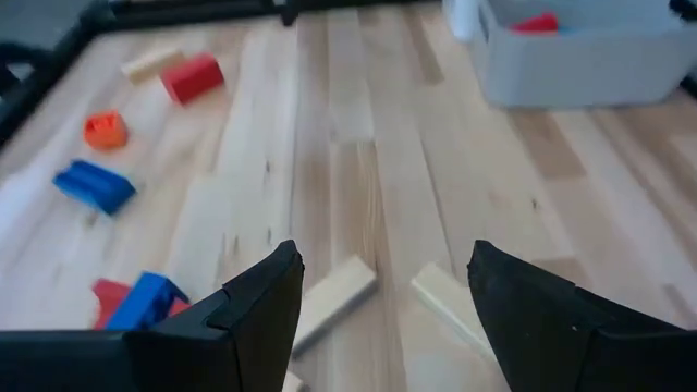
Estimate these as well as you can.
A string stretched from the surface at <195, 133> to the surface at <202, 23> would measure 0.27 metres.
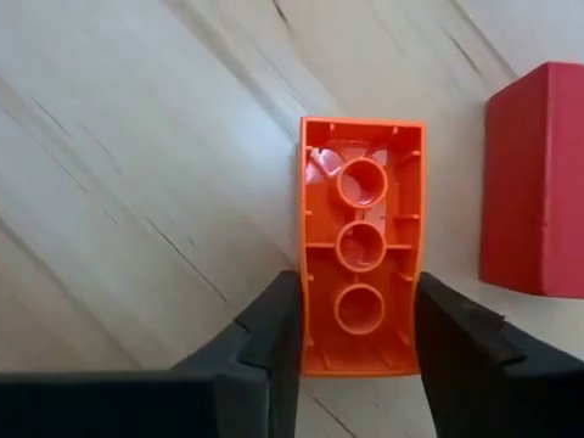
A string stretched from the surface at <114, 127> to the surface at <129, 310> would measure 0.05 metres.
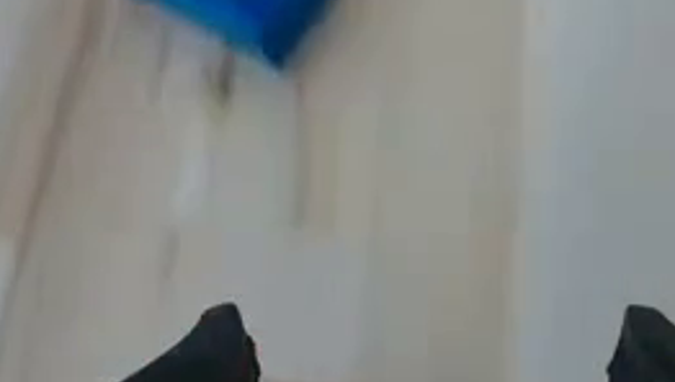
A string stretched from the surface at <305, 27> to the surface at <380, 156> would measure 0.04 metres.
